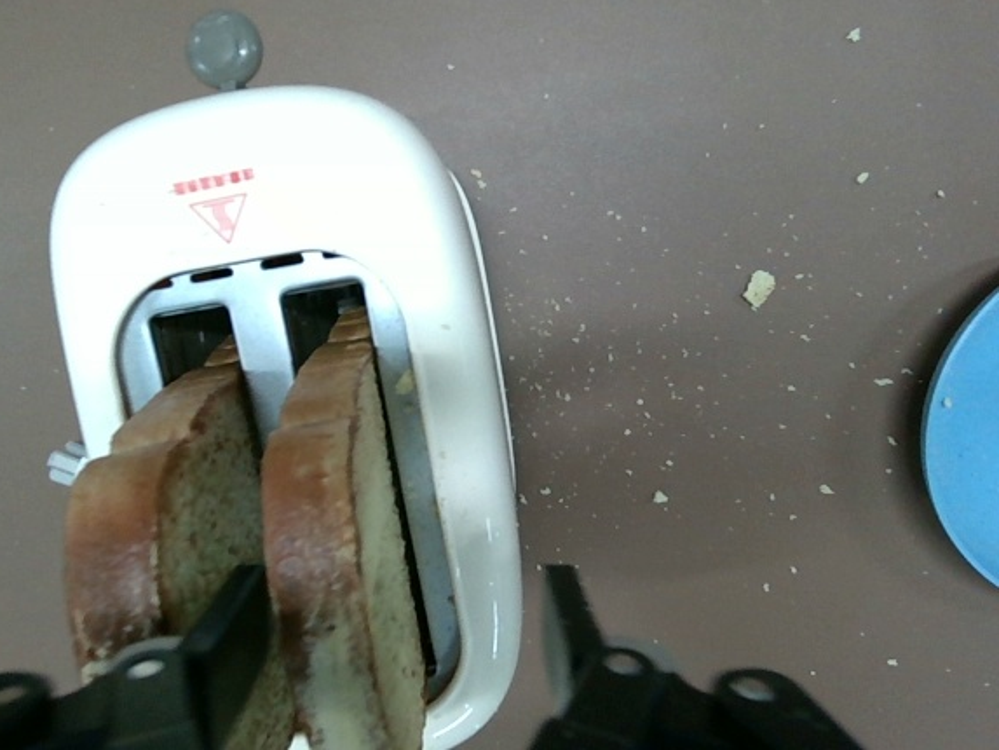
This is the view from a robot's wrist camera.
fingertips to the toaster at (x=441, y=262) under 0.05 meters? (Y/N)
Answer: N
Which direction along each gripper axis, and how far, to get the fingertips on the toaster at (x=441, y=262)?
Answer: right: 0.009 meters, up: 0.081 meters, forward: 0.043 meters
